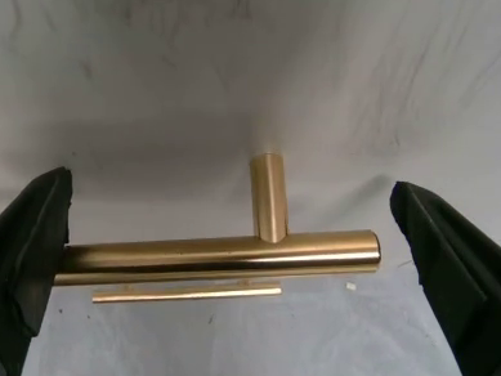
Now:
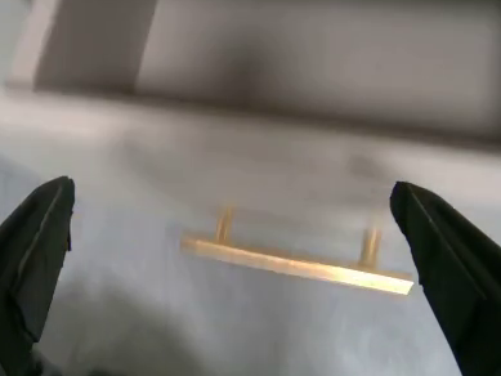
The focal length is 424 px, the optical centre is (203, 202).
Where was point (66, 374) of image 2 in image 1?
out of view
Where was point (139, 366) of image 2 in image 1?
out of view
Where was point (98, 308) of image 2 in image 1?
out of view
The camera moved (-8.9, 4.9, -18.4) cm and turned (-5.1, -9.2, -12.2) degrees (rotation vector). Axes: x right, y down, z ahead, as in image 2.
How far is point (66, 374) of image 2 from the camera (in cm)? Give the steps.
Same point in image 1: out of view, so can't triangulate
Depth by eye ≈ 71.6 cm
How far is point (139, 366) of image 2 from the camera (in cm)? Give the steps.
Same point in image 1: out of view, so can't triangulate
Depth by eye ≈ 69.6 cm
